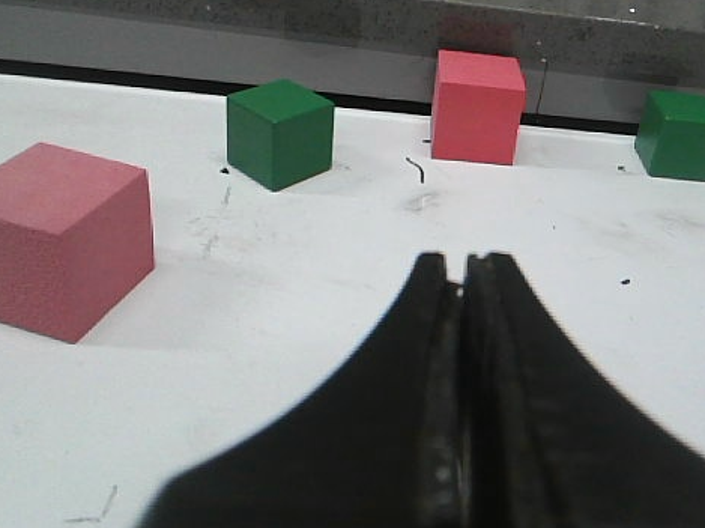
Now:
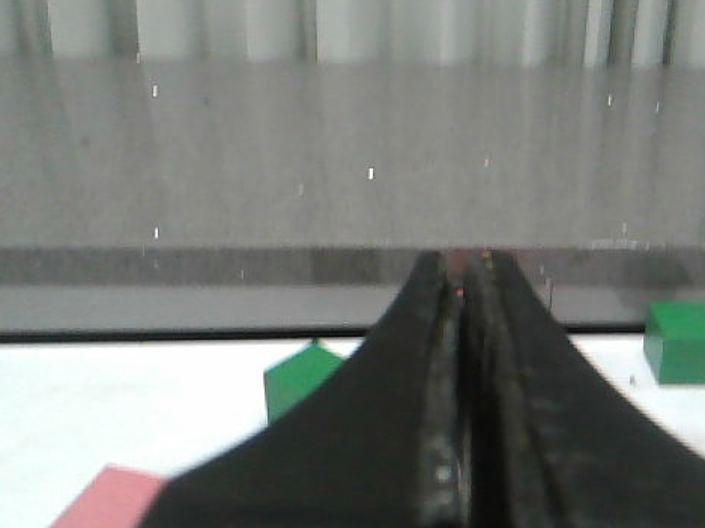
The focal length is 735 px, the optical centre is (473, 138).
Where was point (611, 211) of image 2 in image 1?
out of view
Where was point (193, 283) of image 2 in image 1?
[151, 12]
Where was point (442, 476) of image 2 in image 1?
on the gripper
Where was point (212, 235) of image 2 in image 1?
out of view
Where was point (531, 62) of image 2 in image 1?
out of view
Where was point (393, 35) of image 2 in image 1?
out of view
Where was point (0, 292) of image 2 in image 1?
out of view
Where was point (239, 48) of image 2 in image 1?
out of view
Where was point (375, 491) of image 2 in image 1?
on the gripper
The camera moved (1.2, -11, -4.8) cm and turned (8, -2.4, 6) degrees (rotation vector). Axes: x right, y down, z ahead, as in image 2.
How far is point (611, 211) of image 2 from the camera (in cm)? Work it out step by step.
In image 1: out of view, so can't triangulate
Depth ≈ 67.1 cm
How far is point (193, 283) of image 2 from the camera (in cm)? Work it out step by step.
In image 1: (151, 12)
Lens distortion: small
Without the rotation = (151, 12) rotated by (-8, 2.4, -6) degrees = (185, 149)
Shift in y = 149 - 283 = -134 px
Pixels from centre = 149 - 138 = 11 px
Depth = (focal length · move down - pixels from centre · move ahead) / shift = (735 · (-11) - 11 · (-4.8)) / (-134) = (-8085 - (-52.8)) / (-134) = -8032.2 / (-134) = 59.9 cm
